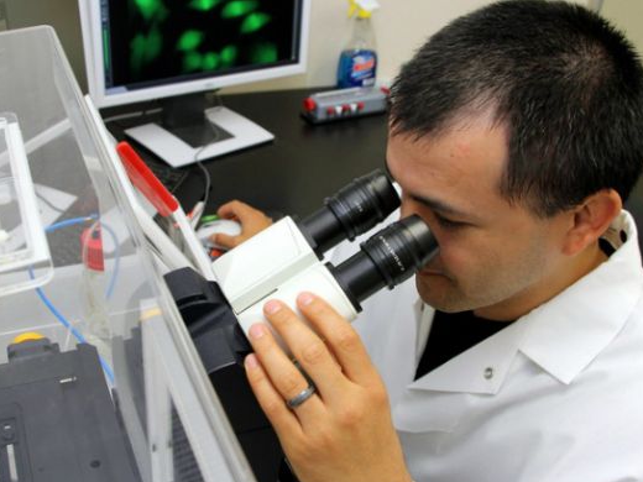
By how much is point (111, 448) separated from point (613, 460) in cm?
63

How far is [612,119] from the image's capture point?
0.81 meters

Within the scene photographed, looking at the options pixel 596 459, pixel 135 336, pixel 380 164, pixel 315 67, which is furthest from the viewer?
pixel 315 67

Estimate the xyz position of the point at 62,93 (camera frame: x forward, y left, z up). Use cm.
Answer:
(81, 31, 18)

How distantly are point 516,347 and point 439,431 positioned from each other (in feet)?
0.61

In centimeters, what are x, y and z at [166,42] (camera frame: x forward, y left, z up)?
(161, 37, 47)

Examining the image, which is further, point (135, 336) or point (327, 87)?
point (327, 87)

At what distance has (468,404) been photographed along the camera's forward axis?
1.02 meters

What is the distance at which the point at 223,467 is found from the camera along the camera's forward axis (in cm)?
49

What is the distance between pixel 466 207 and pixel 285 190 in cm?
83

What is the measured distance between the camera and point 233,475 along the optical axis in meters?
0.48

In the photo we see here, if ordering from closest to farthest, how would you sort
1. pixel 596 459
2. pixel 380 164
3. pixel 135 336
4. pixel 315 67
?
pixel 135 336, pixel 596 459, pixel 380 164, pixel 315 67

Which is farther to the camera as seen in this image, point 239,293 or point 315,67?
point 315,67

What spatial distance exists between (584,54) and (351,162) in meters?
0.96

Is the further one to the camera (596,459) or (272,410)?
(596,459)

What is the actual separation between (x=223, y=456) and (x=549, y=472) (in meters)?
0.58

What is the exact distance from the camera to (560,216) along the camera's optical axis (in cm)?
86

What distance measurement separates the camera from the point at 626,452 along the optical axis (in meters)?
0.86

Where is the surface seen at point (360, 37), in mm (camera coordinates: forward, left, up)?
(2060, -119, 624)

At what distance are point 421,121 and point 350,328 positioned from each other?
31 cm

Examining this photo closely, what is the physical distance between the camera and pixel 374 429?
0.71 m

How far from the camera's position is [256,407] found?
2.27 feet

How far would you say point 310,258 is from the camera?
77 centimetres
